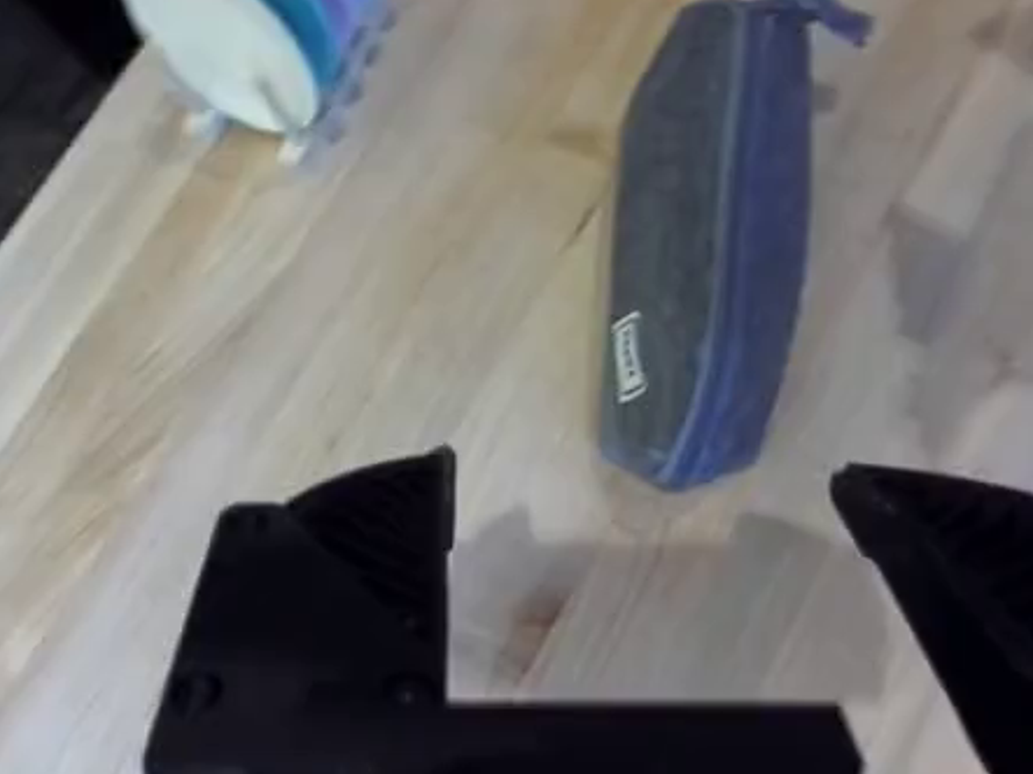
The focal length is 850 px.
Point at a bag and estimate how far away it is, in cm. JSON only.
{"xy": [707, 236], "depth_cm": 33.4}
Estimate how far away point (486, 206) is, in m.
0.457
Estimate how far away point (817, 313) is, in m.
0.411
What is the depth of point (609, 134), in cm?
45.2
